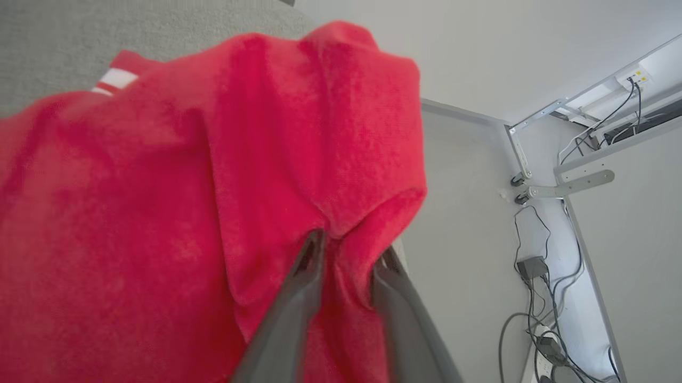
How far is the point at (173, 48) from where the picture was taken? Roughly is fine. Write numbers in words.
two hundred four millimetres
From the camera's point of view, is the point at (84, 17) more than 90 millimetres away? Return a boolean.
true
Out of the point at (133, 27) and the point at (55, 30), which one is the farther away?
the point at (133, 27)
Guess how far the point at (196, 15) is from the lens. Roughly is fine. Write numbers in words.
two hundred thirty-two millimetres
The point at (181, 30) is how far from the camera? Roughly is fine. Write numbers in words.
two hundred sixteen millimetres
